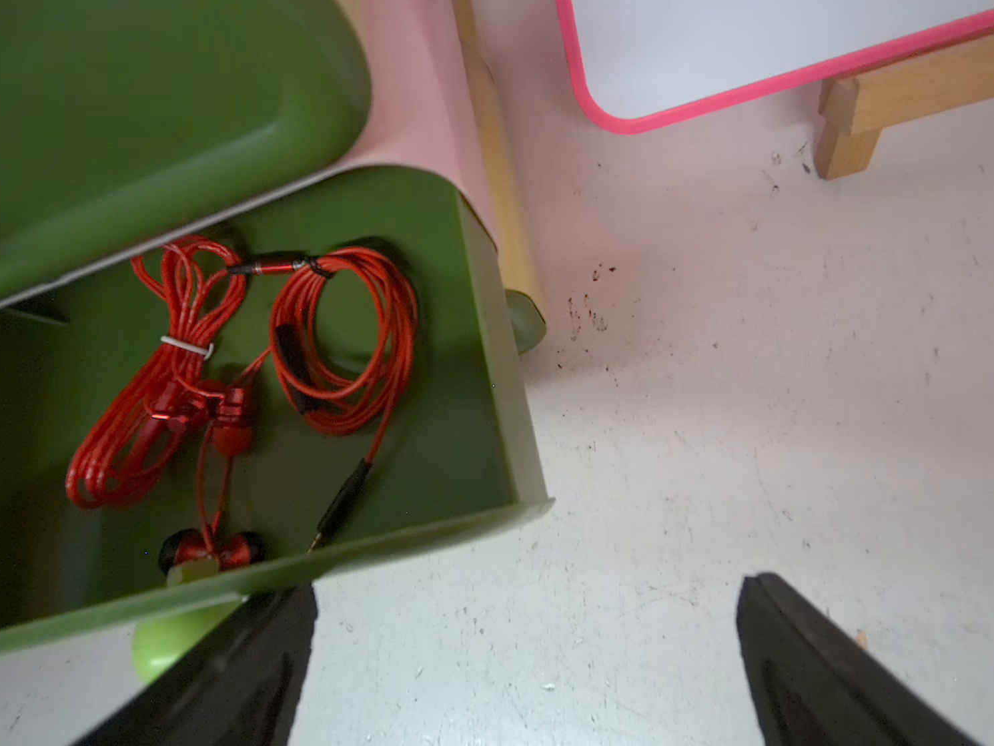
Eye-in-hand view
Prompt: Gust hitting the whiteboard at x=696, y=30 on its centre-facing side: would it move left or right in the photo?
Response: right

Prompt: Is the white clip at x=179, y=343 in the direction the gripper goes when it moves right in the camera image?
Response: no

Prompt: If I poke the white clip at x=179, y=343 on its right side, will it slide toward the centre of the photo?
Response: no

